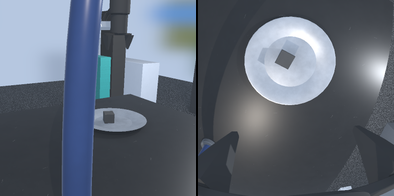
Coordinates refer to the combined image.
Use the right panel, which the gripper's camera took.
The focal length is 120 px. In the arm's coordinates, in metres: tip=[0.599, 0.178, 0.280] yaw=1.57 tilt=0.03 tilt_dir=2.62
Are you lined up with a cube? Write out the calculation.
Cube: at (284, 59)
Going straight down, the gripper lands at: (288, 67)
Gap right in the picture ≈ -0.007 m
Gap up in the picture ≈ 0.029 m
Picture right, in the arm's axes = (cos(yaw), sin(yaw)) = (cos(1.57), sin(1.57)) = (0.001, 1.000)
Picture up, in the arm's axes = (-sin(yaw), cos(yaw)) = (-1.000, 0.001)
Move = gap right × picture right + gap up × picture up = -0.007 × (0.001, 1.000) + 0.029 × (-1.000, 0.001) = (-0.029, -0.007) m
Target = tip + move = (0.599, 0.178) + (-0.029, -0.007) = (0.570, 0.171) m
Length of the move = √((-0.029)² + (-0.007)²) = 0.030 m
Lined up (within 0.02 m)? 0.030 ≥ 0.02, so no
